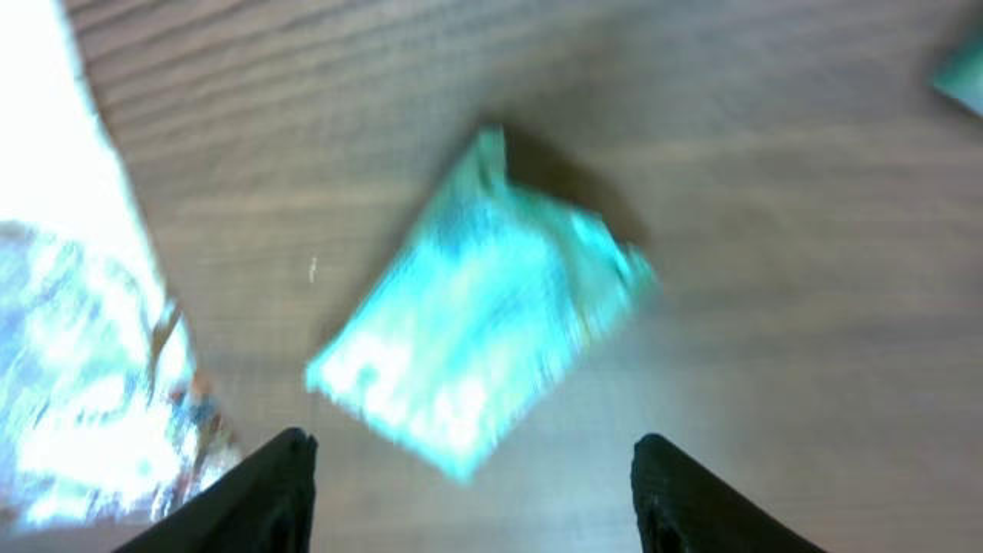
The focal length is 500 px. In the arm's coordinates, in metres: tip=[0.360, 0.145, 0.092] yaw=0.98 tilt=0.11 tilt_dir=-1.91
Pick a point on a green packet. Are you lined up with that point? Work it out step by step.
Green packet: pixel (513, 283)
Going straight down, the gripper lands at: (510, 291)
Error right in the image ≈ 0.001 m
Error up in the image ≈ 0.003 m
Image right, in the arm's axes = (cos(yaw), sin(yaw)) = (cos(0.98), sin(0.98)) = (0.557, 0.830)
Image up, in the arm's axes = (-sin(yaw), cos(yaw)) = (-0.830, 0.557)
Move = error right × image right + error up × image up = 0.001 × (0.557, 0.830) + 0.003 × (-0.830, 0.557) = (-0.002, 0.003) m
New position = tip + move = (0.360, 0.145) + (-0.002, 0.003) = (0.358, 0.148) m
Length of the move = √((-0.002)² + 0.003²) = 0.004 m
Lined up (within 0.02 m)? 0.004 < 0.02, so yes
